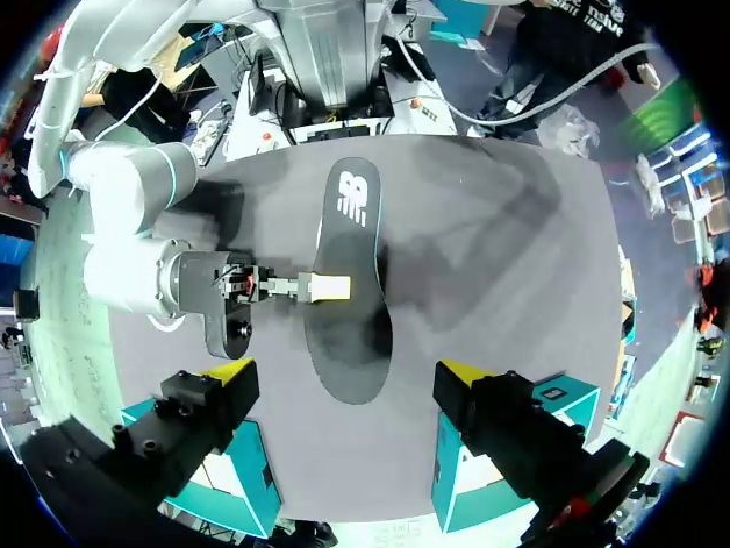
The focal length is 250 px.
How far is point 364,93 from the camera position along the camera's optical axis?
0.71 m

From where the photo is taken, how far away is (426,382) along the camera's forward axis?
0.45 meters

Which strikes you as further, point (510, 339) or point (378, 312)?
point (510, 339)

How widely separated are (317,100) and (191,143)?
1319 millimetres

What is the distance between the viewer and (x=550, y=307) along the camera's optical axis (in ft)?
1.50

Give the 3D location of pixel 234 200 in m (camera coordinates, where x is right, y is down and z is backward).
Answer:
(-0.292, -0.165, -0.480)

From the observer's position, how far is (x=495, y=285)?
46.1cm

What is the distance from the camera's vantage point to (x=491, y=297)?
45.9cm

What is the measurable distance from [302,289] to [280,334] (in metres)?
0.28

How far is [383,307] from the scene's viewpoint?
239 mm

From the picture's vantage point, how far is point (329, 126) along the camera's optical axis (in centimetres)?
72.7

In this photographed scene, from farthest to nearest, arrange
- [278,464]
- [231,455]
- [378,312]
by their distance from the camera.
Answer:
[278,464] → [231,455] → [378,312]

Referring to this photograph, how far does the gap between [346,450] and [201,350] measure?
394 mm

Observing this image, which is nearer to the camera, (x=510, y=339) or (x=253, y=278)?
(x=253, y=278)

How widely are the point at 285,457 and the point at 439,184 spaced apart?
2.299ft

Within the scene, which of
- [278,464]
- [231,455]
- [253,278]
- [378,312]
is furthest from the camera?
[278,464]

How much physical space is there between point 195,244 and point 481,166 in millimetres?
685

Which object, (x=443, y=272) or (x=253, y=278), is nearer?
(x=253, y=278)

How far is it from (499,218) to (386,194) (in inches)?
9.97

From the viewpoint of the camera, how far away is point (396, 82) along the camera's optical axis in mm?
741

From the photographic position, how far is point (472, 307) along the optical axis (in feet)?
1.50

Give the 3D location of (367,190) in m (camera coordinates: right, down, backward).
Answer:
(0.003, -0.087, -0.245)

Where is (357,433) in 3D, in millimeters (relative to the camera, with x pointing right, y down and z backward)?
(-13, 332, -437)
